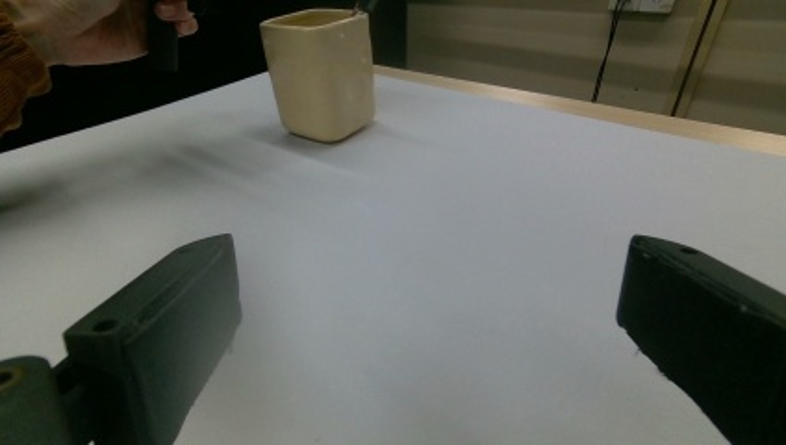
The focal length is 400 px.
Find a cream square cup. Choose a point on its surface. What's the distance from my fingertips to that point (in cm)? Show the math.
Where the fingertips would meet: at (424, 245), depth ≈ 11.2 cm
Cream square cup: at (316, 39), depth ≈ 34.1 cm
Forward = object depth - fingertip depth = 34.1 - 11.2 = 22.9 cm
Right of the fingertips ≈ -7.4 cm
Down from the fingertips ≈ -16.1 cm
Total distance = √(forward² + right² + down²) = √(22.9² + (-7.4)² + (-16.1)²) = 29.0 cm
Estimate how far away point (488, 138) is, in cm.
39.5
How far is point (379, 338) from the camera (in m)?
0.21
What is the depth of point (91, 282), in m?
0.26
